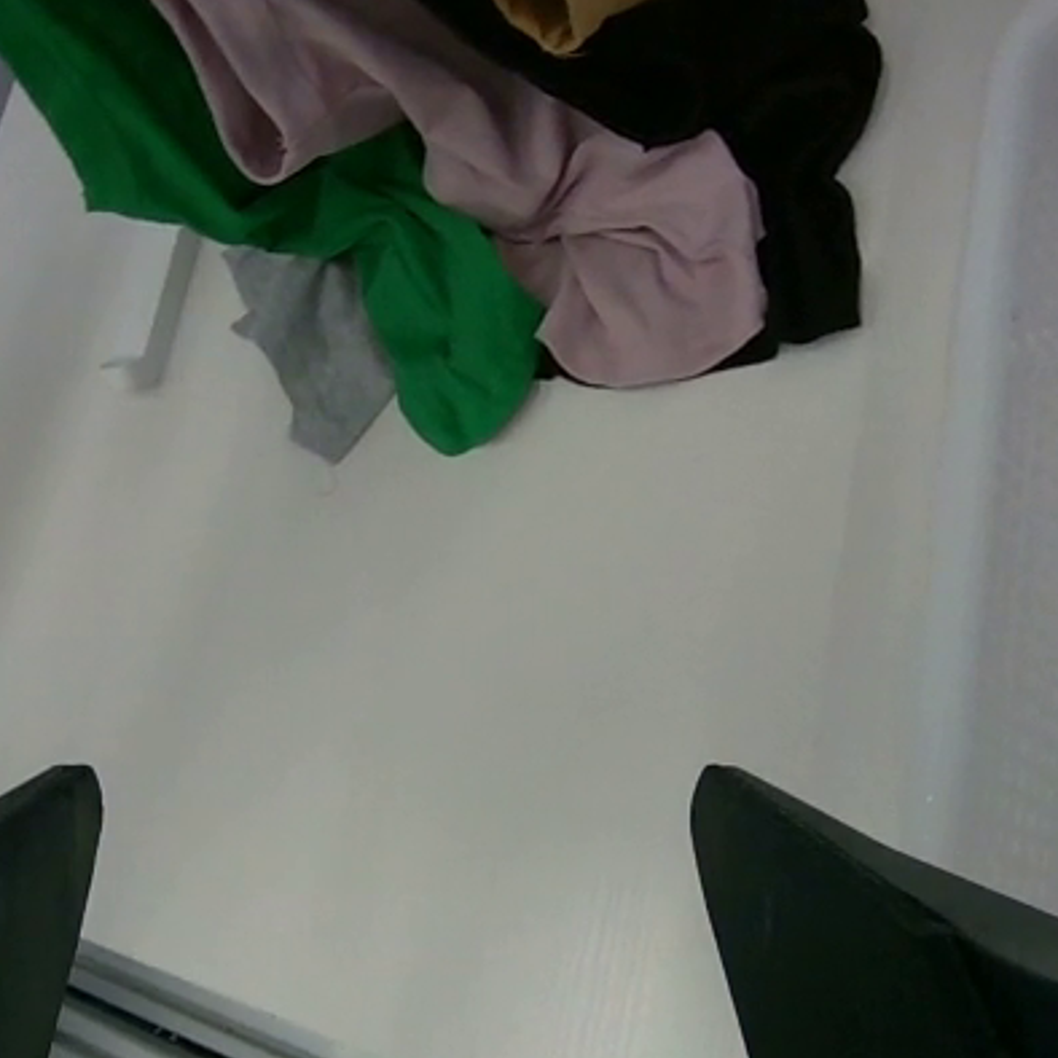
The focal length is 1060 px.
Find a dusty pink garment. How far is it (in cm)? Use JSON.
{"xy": [624, 234], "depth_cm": 49.4}
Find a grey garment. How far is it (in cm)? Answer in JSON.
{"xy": [307, 326], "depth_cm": 58.7}
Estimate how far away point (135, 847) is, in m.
0.58
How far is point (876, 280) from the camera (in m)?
0.44
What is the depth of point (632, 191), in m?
0.49
